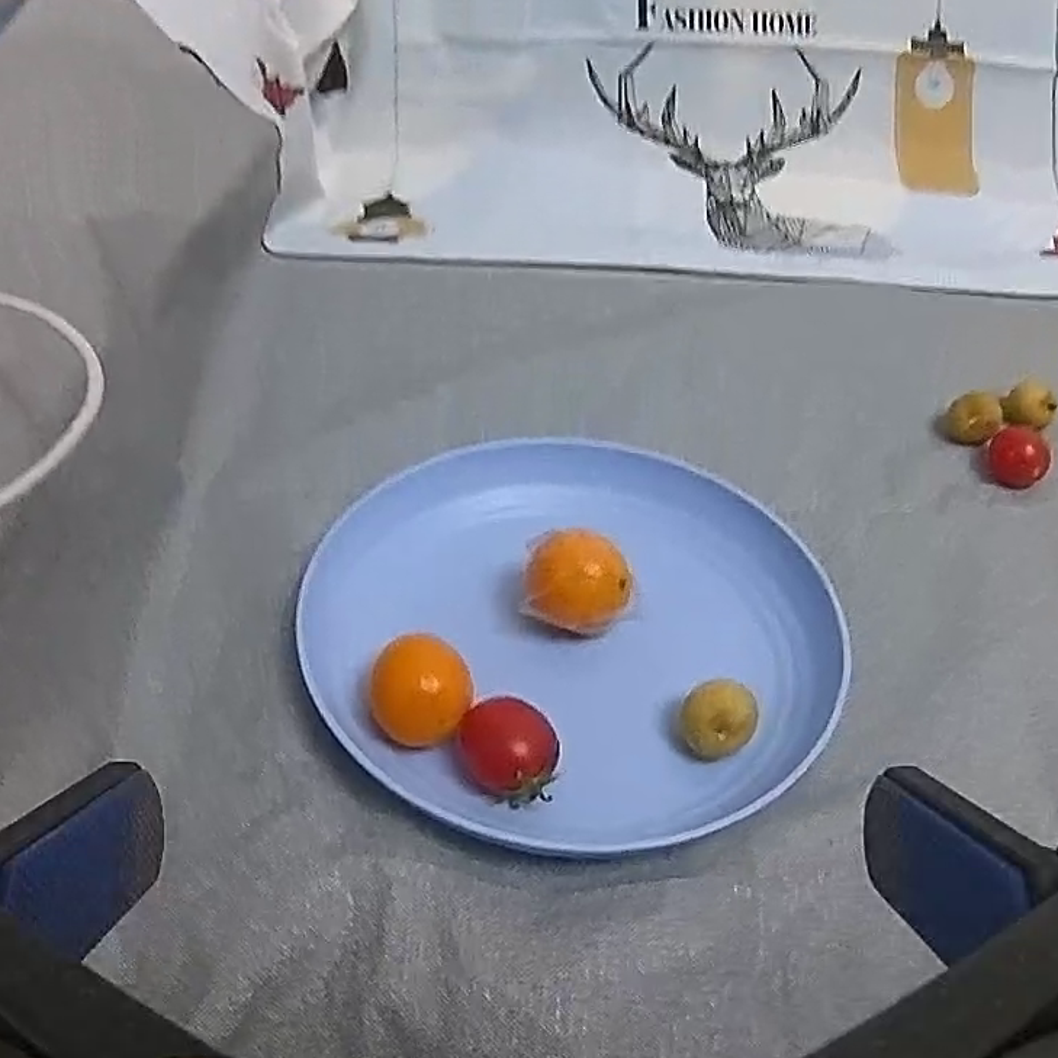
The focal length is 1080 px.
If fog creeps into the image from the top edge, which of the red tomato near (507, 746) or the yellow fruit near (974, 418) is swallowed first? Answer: The yellow fruit.
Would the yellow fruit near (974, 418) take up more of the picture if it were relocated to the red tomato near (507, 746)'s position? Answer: Yes.
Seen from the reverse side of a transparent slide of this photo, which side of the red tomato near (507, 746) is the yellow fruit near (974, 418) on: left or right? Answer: Left.
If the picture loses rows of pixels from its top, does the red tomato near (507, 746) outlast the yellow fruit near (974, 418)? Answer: Yes.
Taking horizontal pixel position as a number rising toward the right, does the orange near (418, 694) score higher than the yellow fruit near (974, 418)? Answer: No.
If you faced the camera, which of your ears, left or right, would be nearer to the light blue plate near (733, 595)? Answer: Left.
